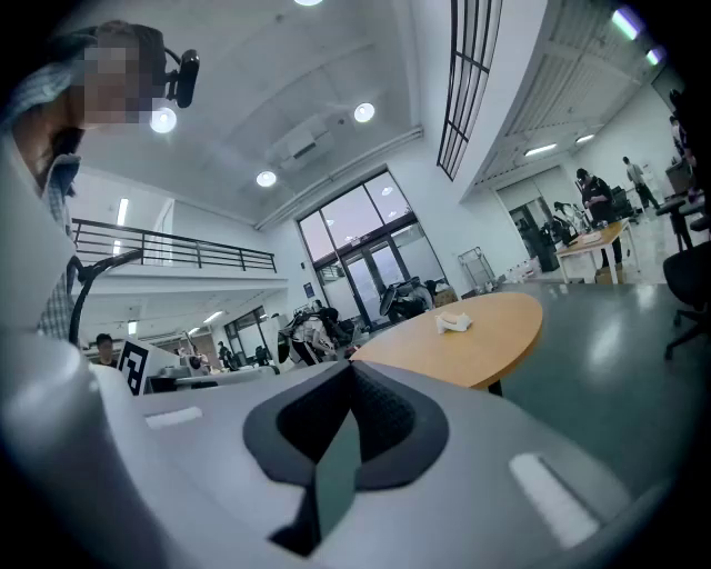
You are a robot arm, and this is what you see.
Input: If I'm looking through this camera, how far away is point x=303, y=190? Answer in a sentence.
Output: Point x=303, y=190 has a depth from the camera of 414 cm.
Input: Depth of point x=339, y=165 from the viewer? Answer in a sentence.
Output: Point x=339, y=165 sits 397 cm from the camera.
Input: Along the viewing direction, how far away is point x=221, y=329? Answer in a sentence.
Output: The scene depth at point x=221, y=329 is 507 cm.
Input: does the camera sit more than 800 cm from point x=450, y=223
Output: No
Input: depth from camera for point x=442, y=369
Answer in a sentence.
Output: Point x=442, y=369 lies at roughly 44 cm from the camera.
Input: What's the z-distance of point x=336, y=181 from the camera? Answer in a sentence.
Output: The z-distance from the camera to point x=336, y=181 is 425 cm.
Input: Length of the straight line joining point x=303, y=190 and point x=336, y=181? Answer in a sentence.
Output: Measured point to point, point x=303, y=190 and point x=336, y=181 are 93 cm apart.
